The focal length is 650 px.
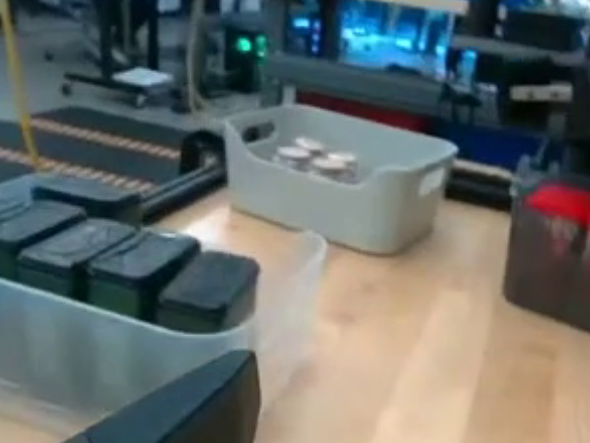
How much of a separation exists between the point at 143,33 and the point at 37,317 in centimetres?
495.8

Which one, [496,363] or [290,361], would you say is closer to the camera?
[290,361]

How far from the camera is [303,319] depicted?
38.2cm

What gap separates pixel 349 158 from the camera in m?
0.634

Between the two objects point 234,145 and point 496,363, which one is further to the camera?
point 234,145

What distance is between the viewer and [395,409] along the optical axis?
1.189ft

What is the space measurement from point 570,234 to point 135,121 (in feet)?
12.693

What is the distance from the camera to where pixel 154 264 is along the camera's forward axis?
1.038ft

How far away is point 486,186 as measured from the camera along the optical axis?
2.400ft

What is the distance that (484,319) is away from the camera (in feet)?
1.554

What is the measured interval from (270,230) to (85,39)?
5.674 meters

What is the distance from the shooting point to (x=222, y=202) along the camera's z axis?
649 millimetres

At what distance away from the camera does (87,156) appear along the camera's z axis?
339.4 cm

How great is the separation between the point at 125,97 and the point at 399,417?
14.731ft

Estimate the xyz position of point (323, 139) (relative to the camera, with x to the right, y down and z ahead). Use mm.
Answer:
(32, -84, 693)

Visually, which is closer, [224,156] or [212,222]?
[212,222]

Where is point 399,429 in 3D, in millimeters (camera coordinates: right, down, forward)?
(57, 114, 345)
